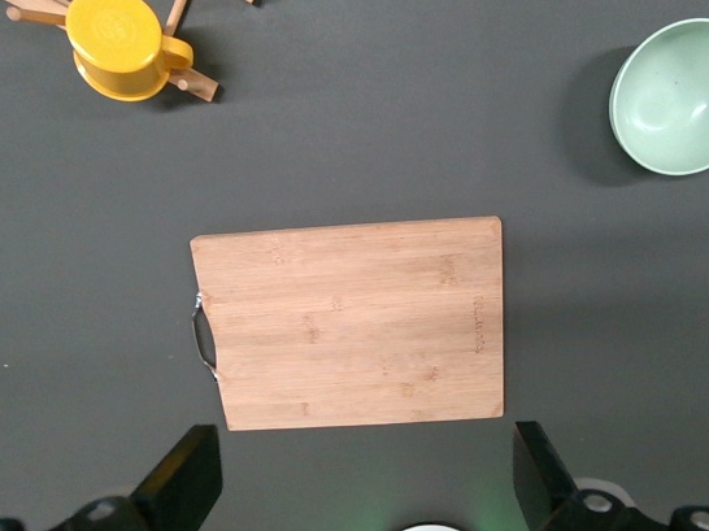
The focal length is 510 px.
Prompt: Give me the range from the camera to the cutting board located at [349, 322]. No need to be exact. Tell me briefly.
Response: In camera coordinates, the cutting board located at [349, 322] has a depth of 56 cm.

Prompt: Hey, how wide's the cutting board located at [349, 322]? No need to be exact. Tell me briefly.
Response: The real-world width of the cutting board located at [349, 322] is close to 33 cm.

